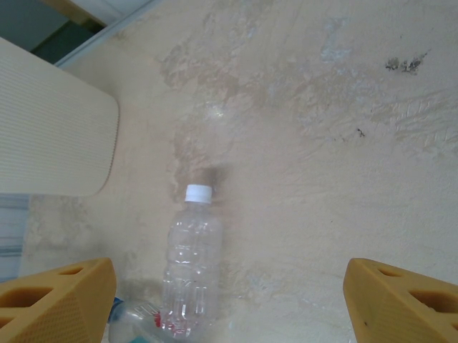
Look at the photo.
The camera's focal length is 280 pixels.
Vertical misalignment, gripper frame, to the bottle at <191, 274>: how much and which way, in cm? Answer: Just 16.8 cm down.
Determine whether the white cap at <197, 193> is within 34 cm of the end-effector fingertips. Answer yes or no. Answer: yes
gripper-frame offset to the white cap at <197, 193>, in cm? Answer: It's 3.7 cm left, 9.8 cm down and 20.9 cm forward.
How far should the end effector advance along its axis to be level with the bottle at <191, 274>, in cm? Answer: 15.3 cm more.
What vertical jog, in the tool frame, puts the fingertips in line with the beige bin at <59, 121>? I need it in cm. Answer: The TCP, moving up or down in the gripper's own frame to center on the beige bin at <59, 121>, needs to go 5.4 cm down.
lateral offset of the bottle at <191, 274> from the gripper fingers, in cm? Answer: Should be 4.2 cm left.
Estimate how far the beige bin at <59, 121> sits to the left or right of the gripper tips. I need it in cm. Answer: 26.0 cm left or so.
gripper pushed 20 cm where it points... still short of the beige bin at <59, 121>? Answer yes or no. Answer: yes
